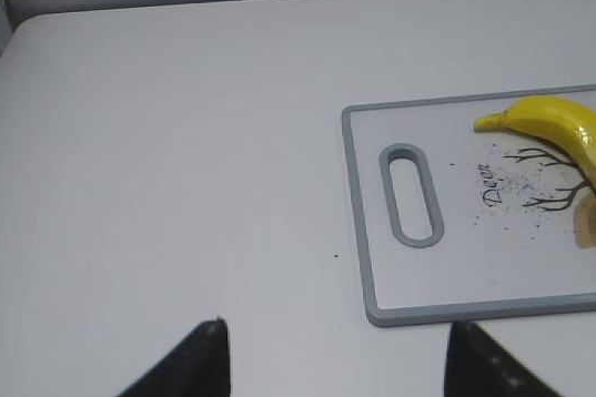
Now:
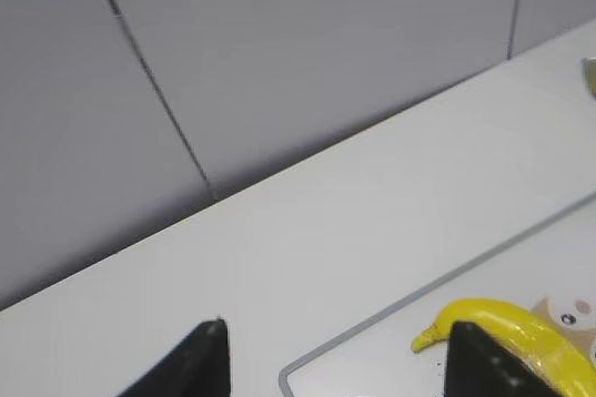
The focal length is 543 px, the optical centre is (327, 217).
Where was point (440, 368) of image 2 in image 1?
[493, 148]
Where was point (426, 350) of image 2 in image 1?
[487, 133]
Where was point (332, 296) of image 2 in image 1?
[416, 77]
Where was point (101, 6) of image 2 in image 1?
out of view
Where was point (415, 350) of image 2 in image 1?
[476, 129]
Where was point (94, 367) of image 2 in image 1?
[187, 59]
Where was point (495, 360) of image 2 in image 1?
on the gripper
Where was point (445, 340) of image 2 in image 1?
[509, 132]
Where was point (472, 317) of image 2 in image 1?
[547, 107]
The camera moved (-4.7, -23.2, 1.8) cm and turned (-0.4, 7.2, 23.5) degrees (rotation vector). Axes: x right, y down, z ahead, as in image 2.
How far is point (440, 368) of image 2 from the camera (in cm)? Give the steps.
Match in image 1: (493, 148)
Lens distortion: small
With the camera's turn undone = (493, 148) rotated by (0.4, -7.2, -23.5) degrees = (382, 101)
Shift in y = 101 - 368 = -267 px
Pixels from centre = 101 - 217 = -116 px
Depth = (focal length * move down - pixels from centre * move ahead) / shift = (543 * (-23.2) - (-116) * 1.8) / (-267) = (-12597.6 - (-208.8)) / (-267) = -12388.8 / (-267) = 46.4 cm
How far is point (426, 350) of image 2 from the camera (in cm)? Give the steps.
Match in image 1: (487, 133)
Lens distortion: small
With the camera's turn undone = (487, 133) rotated by (0.4, -7.2, -23.5) degrees = (371, 89)
Shift in y = 89 - 350 = -261 px
Pixels from centre = 89 - 217 = -128 px
Depth = (focal length * move down - pixels from centre * move ahead) / shift = (543 * (-23.2) - (-128) * 1.8) / (-261) = (-12597.6 - (-230.4)) / (-261) = -12367.2 / (-261) = 47.4 cm
